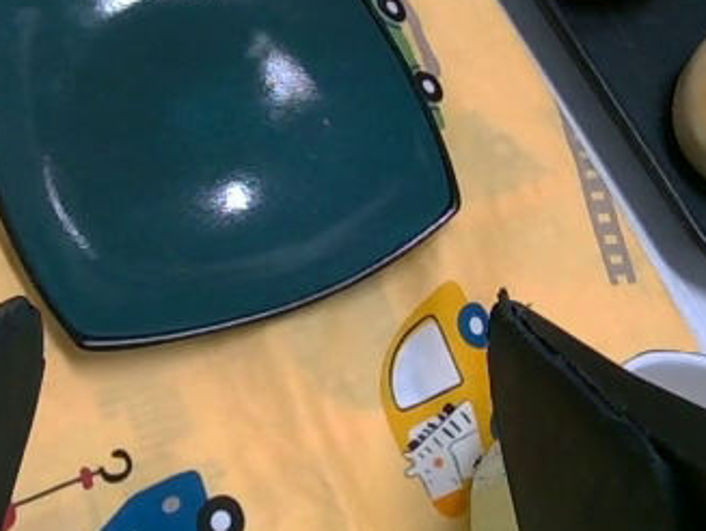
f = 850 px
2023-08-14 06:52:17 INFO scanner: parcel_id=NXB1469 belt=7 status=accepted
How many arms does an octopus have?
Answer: An octopus has eight arms.
What's the z-distance of the spot seen at (x=625, y=63) from the camera?
Answer: About 42.9 cm
Camera-to-plate seen at (x=204, y=128) range?
Answer: About 35.2 cm
How much distance separates the camera from pixel (x=476, y=363)?
Answer: About 35.4 cm
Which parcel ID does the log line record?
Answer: The parcel ID is NXB1469.
Compute the depth of pixel (x=704, y=234) in camera coordinates.
Answer: About 37.6 cm
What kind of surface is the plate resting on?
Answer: It is resting on a pale orange covering printed with cartoon vehicles.
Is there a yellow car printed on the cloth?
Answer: Yes, a yellow car is printed on it.
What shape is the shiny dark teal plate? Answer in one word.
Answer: Square
